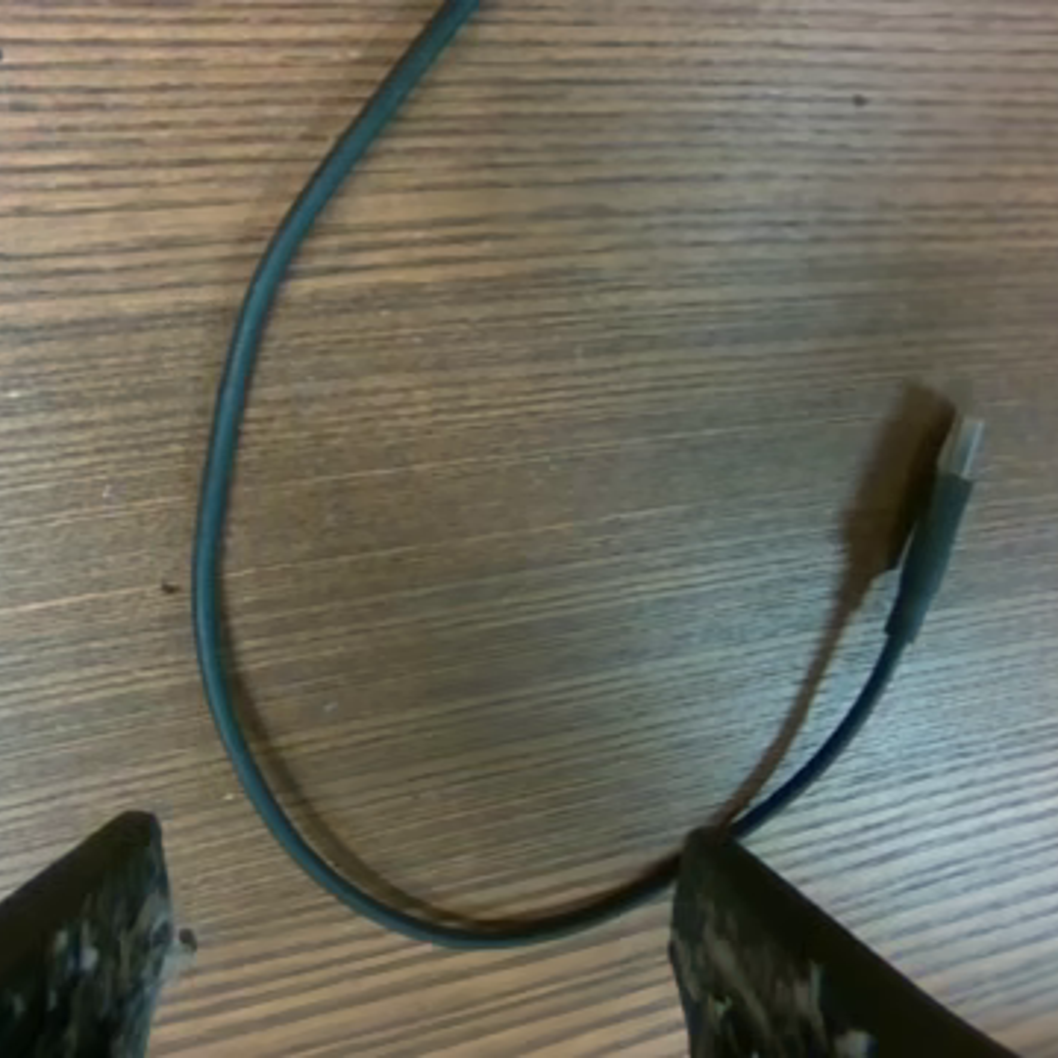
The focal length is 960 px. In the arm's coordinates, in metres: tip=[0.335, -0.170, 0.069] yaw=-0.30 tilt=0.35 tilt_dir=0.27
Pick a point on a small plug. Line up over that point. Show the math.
Small plug: at (938, 524)
Where the gripper would land: (295, 601)
Offset right in the image ≈ 0.135 m
Offset up in the image ≈ 0.006 m
Image right, in the arm's axes = (cos(yaw), sin(yaw)) = (cos(-0.30), sin(-0.30)) = (0.955, -0.296)
Image up, in the arm's axes = (-sin(yaw), cos(yaw)) = (0.296, 0.955)
Move = offset right × image right + offset up × image up = 0.135 × (0.955, -0.296) + 0.006 × (0.296, 0.955) = (0.131, -0.034) m
Target = tip + move = (0.335, -0.170) + (0.131, -0.034) = (0.466, -0.204) m
Length of the move = √(0.131² + (-0.034)²) = 0.135 m
Lined up to begin with (within 0.02 m)? 0.135 ≥ 0.02, so no
